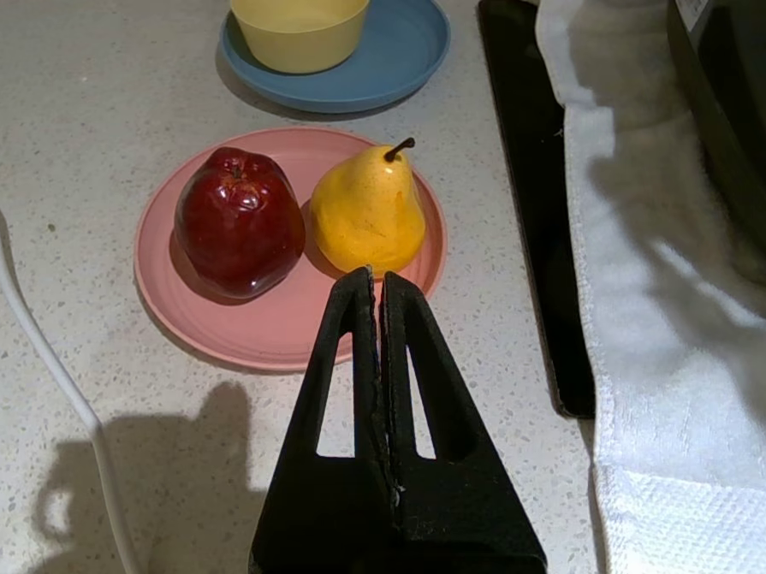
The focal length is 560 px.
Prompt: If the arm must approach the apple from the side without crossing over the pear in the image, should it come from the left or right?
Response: Left.

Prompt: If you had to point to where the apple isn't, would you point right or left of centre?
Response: Right.

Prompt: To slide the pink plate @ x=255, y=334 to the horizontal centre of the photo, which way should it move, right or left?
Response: Right.

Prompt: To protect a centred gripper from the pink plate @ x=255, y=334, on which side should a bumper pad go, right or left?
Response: Left.

